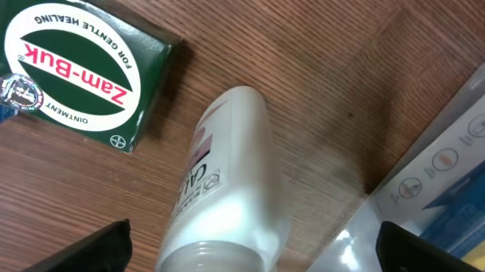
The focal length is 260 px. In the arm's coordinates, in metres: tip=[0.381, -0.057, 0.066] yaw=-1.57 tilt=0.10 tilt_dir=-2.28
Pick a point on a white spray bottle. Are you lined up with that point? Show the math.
White spray bottle: pixel (227, 235)
Going straight down, the gripper lands at: (244, 135)
Gap right in the picture ≈ -0.008 m
Gap up in the picture ≈ 0.022 m (as if seen from straight overhead; perspective puts the point's pixel below the landing spot)
Picture right, in the arm's axes = (cos(yaw), sin(yaw)) = (cos(-1.57), sin(-1.57)) = (0.001, -1.000)
Picture up, in the arm's axes = (-sin(yaw), cos(yaw)) = (1.000, 0.001)
Move = gap right · picture right + gap up · picture up = -0.008 · (0.001, -1.000) + 0.022 · (1.000, 0.001) = (0.022, 0.008) m
Goal = tip + move = (0.381, -0.057) + (0.022, 0.008) = (0.403, -0.049) m
Length of the move = √(0.022² + 0.008²) = 0.023 m
Lined up (within 0.02 m)? 0.023 ≥ 0.02, so no
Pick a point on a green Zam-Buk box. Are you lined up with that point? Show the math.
Green Zam-Buk box: pixel (84, 64)
Going straight down, the gripper lands at: (244, 135)
Gap right in the picture ≈ -0.070 m
Gap up in the picture ≈ 0.051 m
Picture right, in the arm's axes = (cos(yaw), sin(yaw)) = (cos(-1.57), sin(-1.57)) = (0.001, -1.000)
Picture up, in the arm's axes = (-sin(yaw), cos(yaw)) = (1.000, 0.001)
Move = gap right · picture right + gap up · picture up = -0.070 · (0.001, -1.000) + 0.051 · (1.000, 0.001) = (0.051, 0.070) m
Goal = tip + move = (0.381, -0.057) + (0.051, 0.070) = (0.432, 0.013) m
Length of the move = √(0.051² + 0.070²) = 0.087 m
Lined up (within 0.02 m)? 0.087 ≥ 0.02, so no
